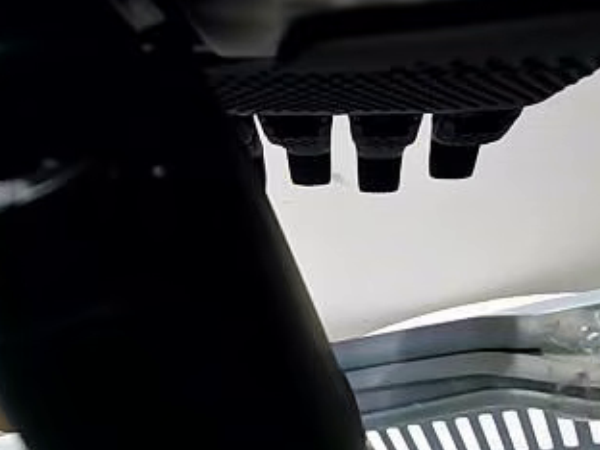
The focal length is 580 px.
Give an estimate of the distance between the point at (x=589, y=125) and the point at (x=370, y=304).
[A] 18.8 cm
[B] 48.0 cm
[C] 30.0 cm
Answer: C
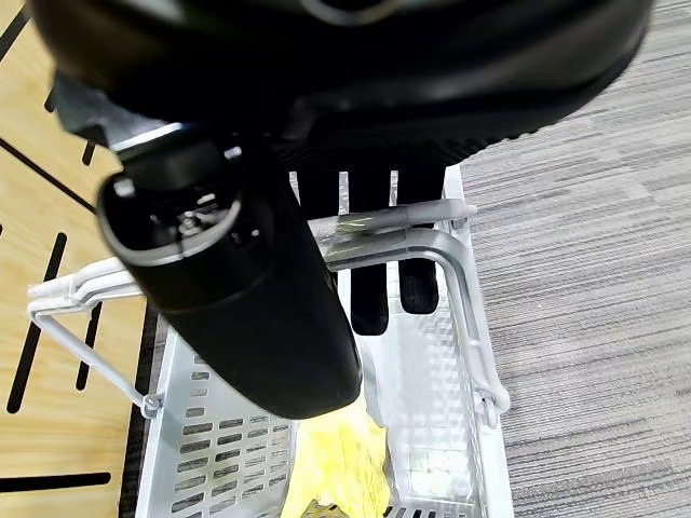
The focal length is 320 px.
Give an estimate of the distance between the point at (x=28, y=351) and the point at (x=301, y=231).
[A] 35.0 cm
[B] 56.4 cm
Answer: B
